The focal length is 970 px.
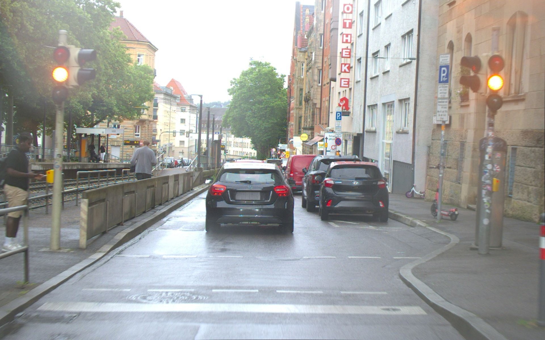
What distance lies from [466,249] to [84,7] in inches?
1913

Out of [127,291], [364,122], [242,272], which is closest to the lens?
[127,291]

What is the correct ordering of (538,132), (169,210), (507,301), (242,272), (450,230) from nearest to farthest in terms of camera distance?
(507,301) → (242,272) → (450,230) → (538,132) → (169,210)

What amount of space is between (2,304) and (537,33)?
16918mm

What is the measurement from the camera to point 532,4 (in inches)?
901

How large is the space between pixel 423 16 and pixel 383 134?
11.9 m

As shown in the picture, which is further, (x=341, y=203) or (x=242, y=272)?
(x=341, y=203)

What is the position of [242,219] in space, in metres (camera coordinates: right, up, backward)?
(-0.54, -1.01, -18.64)

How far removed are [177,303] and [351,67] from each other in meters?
49.4

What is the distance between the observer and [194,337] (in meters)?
7.57

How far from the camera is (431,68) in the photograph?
36536mm

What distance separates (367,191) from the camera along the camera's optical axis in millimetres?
23812

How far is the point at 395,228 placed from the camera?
20.7m

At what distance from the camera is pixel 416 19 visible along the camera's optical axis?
3975 cm

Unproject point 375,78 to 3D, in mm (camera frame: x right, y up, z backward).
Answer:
(5776, 4812, -53424)

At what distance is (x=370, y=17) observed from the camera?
5646 cm

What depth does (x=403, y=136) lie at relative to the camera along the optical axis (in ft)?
139

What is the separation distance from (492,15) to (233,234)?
11982mm

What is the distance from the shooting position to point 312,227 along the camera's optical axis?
20.1 metres

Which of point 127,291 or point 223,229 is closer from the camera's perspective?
point 127,291

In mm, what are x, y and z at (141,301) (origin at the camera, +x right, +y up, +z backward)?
(-1220, -1269, -9211)

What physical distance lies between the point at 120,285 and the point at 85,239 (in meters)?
5.02

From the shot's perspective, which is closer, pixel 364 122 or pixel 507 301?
pixel 507 301
